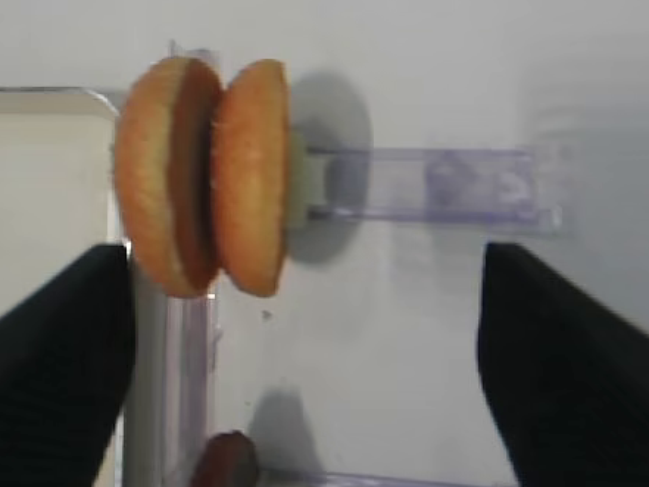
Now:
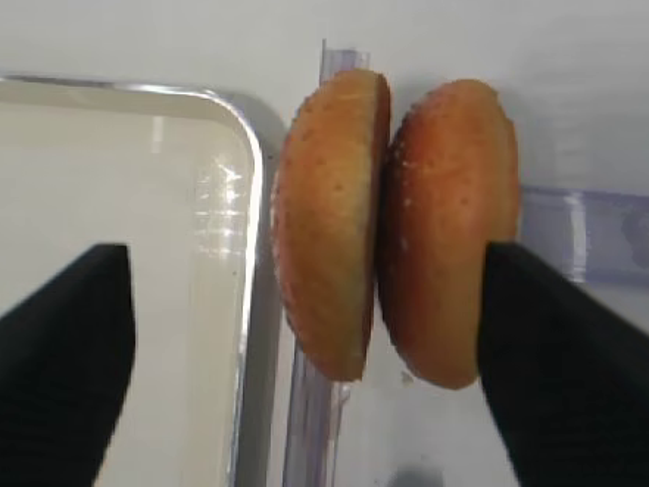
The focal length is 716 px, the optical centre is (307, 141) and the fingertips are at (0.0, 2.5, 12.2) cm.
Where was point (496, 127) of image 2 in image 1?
[273, 91]
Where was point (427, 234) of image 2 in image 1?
[224, 173]
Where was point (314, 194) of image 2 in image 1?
[129, 145]
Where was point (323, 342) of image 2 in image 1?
[150, 259]
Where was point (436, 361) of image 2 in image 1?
[243, 271]
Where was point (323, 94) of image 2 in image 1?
[145, 74]
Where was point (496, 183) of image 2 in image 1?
[270, 131]
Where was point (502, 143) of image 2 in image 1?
[276, 102]
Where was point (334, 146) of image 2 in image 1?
[145, 109]
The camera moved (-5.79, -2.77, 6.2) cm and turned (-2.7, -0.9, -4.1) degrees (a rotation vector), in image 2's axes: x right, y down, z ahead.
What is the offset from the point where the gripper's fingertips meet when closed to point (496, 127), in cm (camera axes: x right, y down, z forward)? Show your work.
Same point in image 1: (273, 91)
Lens distortion: small
Corrected for the turn = (273, 91) rotated by (2.7, 0.9, 4.1) degrees = (289, 55)
Parallax in x = 289 − 496 = -207 px
Pixels from centre = 289 − 307 = -18 px
Depth = (focal length × move right − pixels from centre × move ahead) / parallax = (716 × (-5.79) − (-18) × 6.2) / (-207) = (-4145.64 − (-111.6)) / (-207) = -4034.04 / (-207) = 19.5 cm
Right of the camera = (x − centre x) × depth / focal length = (496 − 307) × 19.5 / 716 = 5.1 cm
Down from the camera = (y − centre y) × depth / focal length = (127 − 141) × 19.5 / 716 = -0.4 cm
Offset = (right, down, depth) − fingertips = (5.1, -0.4, 19.5) − (0.0, 2.5, 12.2) = (5.1, -2.9, 7.3) cm
Between the fingers? no
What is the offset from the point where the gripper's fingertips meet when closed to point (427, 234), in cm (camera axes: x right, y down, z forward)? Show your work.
Same point in image 1: (224, 173)
Lens distortion: small
Corrected for the turn = (224, 173) rotated by (2.7, 0.9, 4.1) degrees = (235, 134)
Parallax in x = 235 − 427 = -192 px
Pixels from centre = 235 − 307 = -72 px
Depth = (focal length × move right − pixels from centre × move ahead) / parallax = (716 × (-5.79) − (-72) × 6.2) / (-192) = (-4145.64 − (-446.4)) / (-192) = -3699.24 / (-192) = 19.3 cm
Right of the camera = (x − centre x) × depth / focal length = (427 − 307) × 19.3 / 716 = 3.2 cm
Down from the camera = (y − centre y) × depth / focal length = (234 − 141) × 19.3 / 716 = 2.5 cm
Offset = (right, down, depth) − fingertips = (3.2, 2.5, 19.3) − (0.0, 2.5, 12.2) = (3.2, 0.0, 7.1) cm
Between the fingers? no
